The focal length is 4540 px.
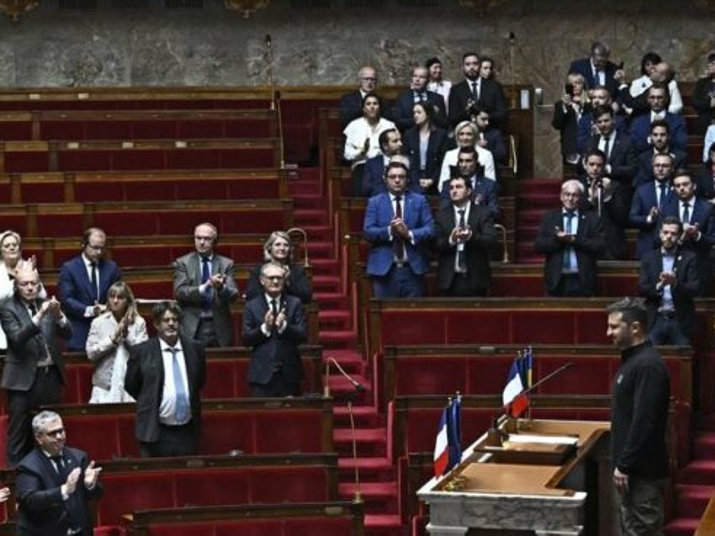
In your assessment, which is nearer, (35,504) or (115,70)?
(35,504)

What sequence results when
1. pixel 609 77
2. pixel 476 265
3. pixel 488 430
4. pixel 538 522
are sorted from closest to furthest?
pixel 538 522 < pixel 488 430 < pixel 476 265 < pixel 609 77

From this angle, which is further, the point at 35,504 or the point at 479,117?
the point at 479,117

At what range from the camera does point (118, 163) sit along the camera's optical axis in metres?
22.2

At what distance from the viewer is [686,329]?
1756 centimetres

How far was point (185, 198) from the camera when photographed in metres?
21.4

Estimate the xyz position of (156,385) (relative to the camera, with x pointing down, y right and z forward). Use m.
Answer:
(0.41, -0.70, 15.77)

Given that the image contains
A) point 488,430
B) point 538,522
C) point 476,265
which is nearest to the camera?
point 538,522

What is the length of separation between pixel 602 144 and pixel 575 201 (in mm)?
2005

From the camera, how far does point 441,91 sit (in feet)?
74.5

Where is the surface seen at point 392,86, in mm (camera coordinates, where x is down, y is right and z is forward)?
(-1028, 198, 25773)

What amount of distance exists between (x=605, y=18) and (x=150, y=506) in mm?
12144

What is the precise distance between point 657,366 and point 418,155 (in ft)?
26.3

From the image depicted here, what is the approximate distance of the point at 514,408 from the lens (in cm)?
1469

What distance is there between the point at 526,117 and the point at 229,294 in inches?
236

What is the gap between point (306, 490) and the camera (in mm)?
15580

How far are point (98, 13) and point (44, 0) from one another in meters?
0.36

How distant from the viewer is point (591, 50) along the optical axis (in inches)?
953

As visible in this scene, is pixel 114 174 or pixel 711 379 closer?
pixel 711 379

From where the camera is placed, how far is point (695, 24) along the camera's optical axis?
2711cm

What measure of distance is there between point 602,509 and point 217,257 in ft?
11.6

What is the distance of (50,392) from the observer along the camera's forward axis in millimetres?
16263

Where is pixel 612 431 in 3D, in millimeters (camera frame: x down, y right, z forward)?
(481, 748, 13356)
